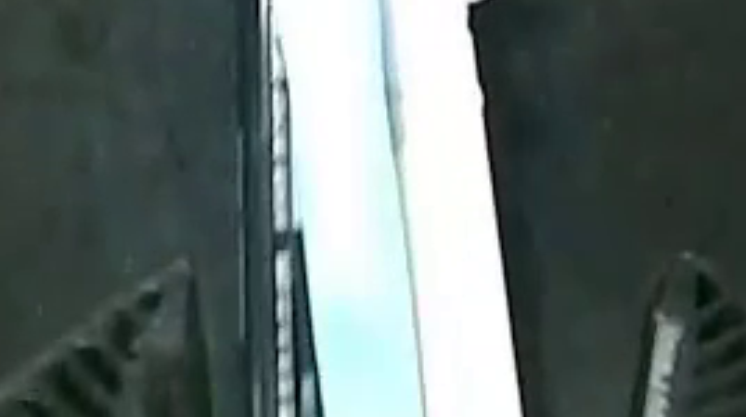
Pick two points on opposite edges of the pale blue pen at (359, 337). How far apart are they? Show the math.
Real span: about 1.2 cm
Edge pixels: (315, 343), (417, 331)
Span in the image = sqrt((417 - 315)^2 + (343 - 331)^2) = 103 px
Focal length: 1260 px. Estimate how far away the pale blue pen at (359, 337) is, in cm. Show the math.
Distance from the camera = focal length * real span / span in the image = 1260 * 1.2 / 103 = 14.7 cm
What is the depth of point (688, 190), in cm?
15.2
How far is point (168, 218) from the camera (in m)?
0.155
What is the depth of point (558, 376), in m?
0.154
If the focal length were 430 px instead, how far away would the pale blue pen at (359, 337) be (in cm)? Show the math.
Distance from the camera = focal length * real span / span in the image = 430 * 1.2 / 103 = 5.0 cm
